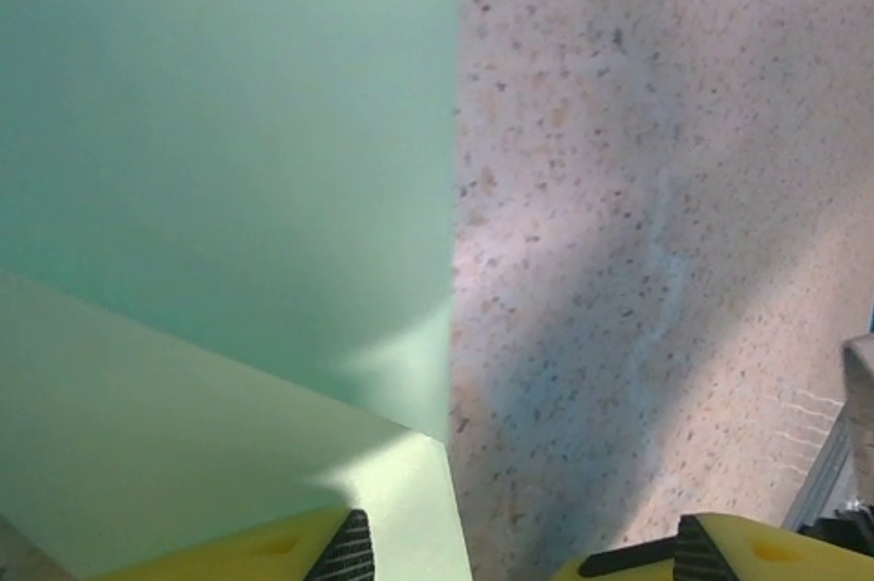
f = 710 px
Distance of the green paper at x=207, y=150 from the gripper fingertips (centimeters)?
Approx. 6 cm
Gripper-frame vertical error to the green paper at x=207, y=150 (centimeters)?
5 cm up
